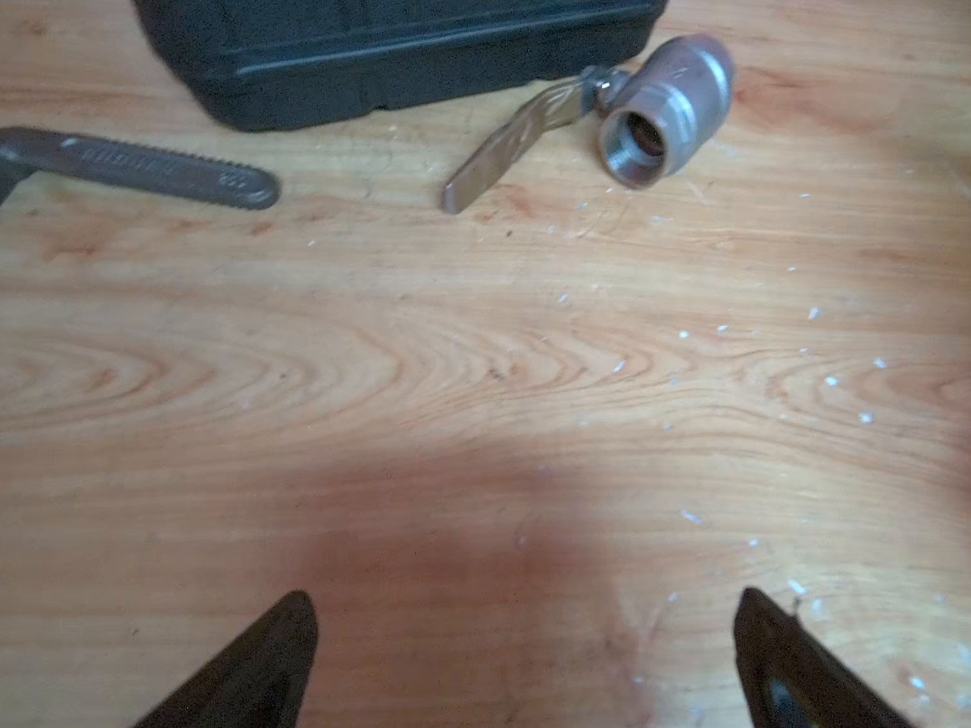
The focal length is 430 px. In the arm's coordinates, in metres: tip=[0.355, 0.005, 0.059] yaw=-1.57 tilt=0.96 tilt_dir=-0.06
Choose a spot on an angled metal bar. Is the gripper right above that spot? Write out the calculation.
Angled metal bar: at (97, 165)
Spot straight below the gripper: (504, 613)
Gap right in the picture ~ -0.175 m
Gap up in the picture ~ 0.157 m
Picture right, in the arm's axes = (cos(yaw), sin(yaw)) = (cos(-1.57), sin(-1.57)) = (0.001, -1.000)
Picture up, in the arm's axes = (-sin(yaw), cos(yaw)) = (1.000, 0.001)
Move = gap right * picture right + gap up * picture up = -0.175 * (0.001, -1.000) + 0.157 * (1.000, 0.001) = (0.157, 0.175) m
Target = tip + move = (0.355, 0.005) + (0.157, 0.175) = (0.512, 0.180) m
Length of the move = sqrt(0.157**2 + 0.175**2) = 0.235 m
Lined up (within 0.02 m)? 0.235 >= 0.02, so no
